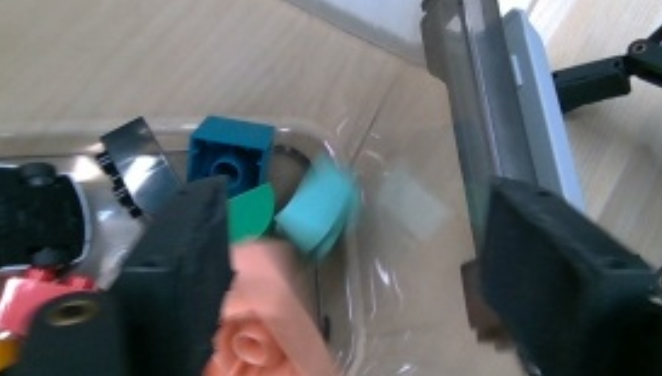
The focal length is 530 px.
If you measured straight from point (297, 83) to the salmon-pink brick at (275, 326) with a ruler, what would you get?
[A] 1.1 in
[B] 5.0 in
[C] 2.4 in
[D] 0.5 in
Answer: B
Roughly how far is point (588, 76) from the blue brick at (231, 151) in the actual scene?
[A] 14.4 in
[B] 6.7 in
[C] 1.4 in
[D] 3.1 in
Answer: B
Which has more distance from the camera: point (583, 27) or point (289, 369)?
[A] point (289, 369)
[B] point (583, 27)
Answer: B
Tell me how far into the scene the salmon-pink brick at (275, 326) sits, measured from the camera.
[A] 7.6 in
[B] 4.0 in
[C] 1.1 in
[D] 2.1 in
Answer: A
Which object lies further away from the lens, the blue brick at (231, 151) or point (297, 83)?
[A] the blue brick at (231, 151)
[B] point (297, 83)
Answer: B
